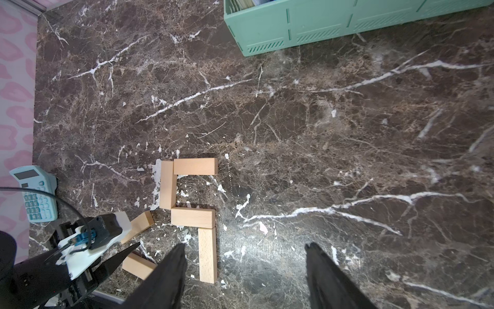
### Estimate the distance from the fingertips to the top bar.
Distance is 254 millimeters.

